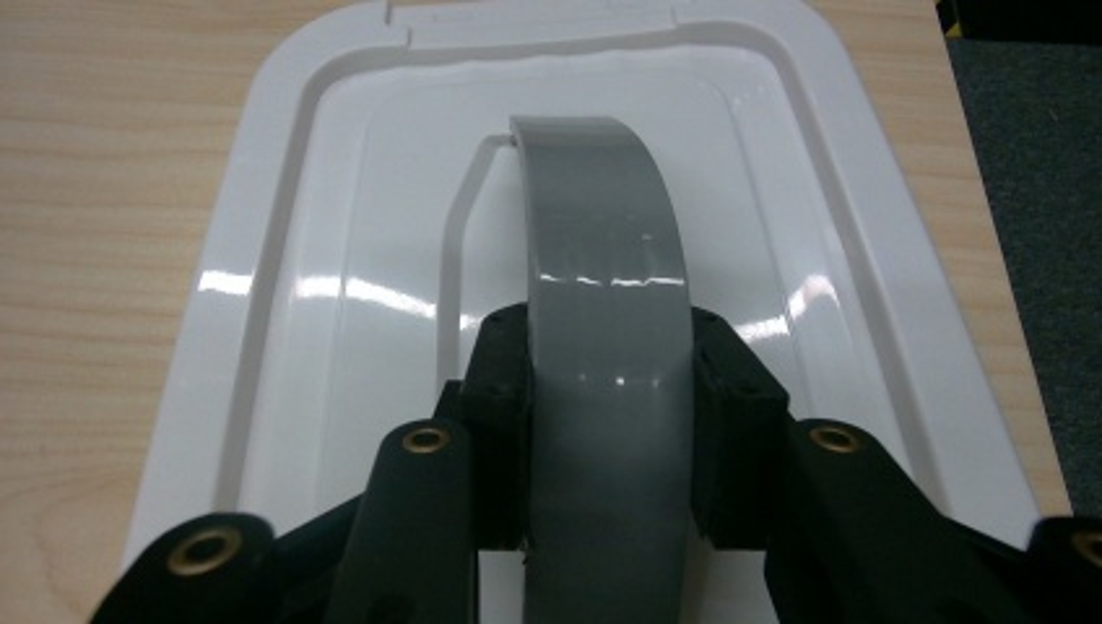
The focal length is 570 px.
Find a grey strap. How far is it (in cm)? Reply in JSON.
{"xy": [609, 323], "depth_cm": 8.0}
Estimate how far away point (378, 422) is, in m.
0.125
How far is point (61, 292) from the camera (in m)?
0.146
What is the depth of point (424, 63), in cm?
17.1
